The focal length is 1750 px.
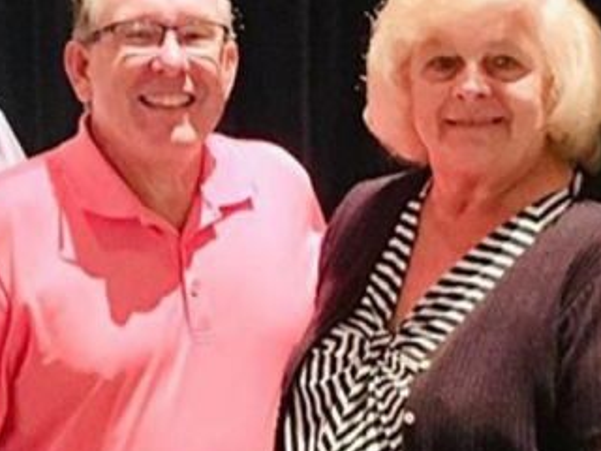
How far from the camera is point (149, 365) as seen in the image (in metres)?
2.03

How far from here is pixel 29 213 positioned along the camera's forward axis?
6.81 feet

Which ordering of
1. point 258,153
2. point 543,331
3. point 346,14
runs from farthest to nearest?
point 346,14 > point 258,153 > point 543,331

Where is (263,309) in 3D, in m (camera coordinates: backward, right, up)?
(-2.11, -0.04, -0.10)

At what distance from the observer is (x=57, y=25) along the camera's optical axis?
4429 mm

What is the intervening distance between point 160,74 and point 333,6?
247cm

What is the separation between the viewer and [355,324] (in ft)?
6.69

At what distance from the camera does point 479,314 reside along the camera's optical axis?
1896 millimetres

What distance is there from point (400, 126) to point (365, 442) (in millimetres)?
386

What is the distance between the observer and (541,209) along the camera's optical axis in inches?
77.1

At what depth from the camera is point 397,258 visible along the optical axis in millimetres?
2058

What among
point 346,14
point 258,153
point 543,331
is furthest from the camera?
point 346,14

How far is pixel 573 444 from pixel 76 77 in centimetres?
77

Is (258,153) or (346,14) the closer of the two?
(258,153)

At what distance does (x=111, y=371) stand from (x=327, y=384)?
248mm

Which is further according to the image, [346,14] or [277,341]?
[346,14]

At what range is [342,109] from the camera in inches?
178

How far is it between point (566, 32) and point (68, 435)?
73 cm

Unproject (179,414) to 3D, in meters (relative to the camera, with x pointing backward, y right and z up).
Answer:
(-2.03, -0.14, -0.22)

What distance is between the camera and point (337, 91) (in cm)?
451

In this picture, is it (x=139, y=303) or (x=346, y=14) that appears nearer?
(x=139, y=303)

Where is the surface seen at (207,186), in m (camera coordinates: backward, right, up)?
(-2.17, -0.12, 0.05)

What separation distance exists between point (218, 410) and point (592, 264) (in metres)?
0.48
